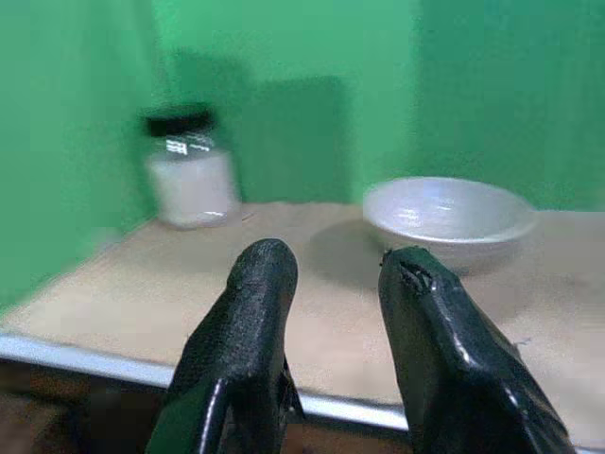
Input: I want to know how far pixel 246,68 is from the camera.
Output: 50.0 centimeters
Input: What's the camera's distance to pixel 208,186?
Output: 50.4 centimeters
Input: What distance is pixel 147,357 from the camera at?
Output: 31.4 centimeters
